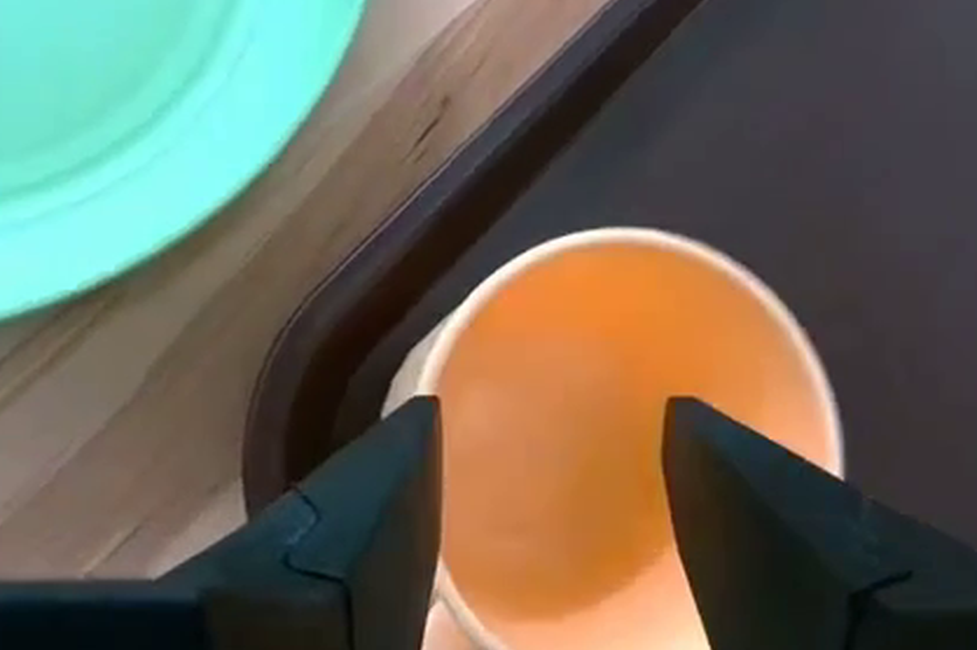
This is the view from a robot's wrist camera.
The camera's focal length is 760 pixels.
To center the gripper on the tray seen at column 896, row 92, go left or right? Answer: right
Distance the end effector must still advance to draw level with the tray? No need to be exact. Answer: ~8 inches
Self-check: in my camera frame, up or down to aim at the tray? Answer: up
